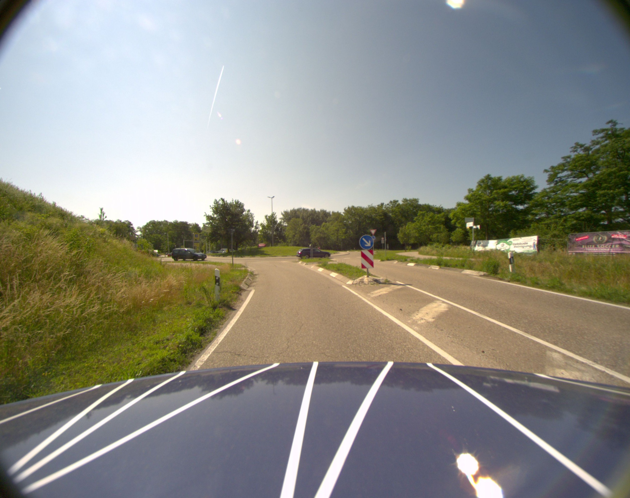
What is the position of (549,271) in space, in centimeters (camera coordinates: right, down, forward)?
(1032, 91, 977)

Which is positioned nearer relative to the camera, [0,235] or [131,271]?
[0,235]

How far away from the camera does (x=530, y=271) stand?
33.5 ft

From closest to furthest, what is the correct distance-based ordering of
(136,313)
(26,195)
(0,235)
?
(136,313) < (0,235) < (26,195)

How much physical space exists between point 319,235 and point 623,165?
56.5 metres

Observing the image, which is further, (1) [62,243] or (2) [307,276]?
(2) [307,276]

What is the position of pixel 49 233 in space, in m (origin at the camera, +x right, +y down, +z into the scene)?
(-10.30, -0.70, 8.54)

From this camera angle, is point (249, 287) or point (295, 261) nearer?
point (249, 287)

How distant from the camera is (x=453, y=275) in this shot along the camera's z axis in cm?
1105

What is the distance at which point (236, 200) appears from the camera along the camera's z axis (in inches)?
1569

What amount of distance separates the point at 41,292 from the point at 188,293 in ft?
13.3

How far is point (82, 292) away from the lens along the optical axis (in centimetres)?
508

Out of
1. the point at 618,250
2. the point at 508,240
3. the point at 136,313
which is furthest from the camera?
the point at 508,240

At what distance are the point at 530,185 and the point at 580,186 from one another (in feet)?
65.6

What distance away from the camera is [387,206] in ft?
253

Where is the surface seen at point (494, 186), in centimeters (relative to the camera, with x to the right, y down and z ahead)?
(1860, -680, 2311)

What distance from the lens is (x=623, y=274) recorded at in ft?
25.5

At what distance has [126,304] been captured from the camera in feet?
18.7

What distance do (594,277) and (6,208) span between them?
20.9 meters

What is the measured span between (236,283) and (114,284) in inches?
143

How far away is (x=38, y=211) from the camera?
925cm

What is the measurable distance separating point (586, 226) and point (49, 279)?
5456cm

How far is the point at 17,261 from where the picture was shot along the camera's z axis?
5.62 m
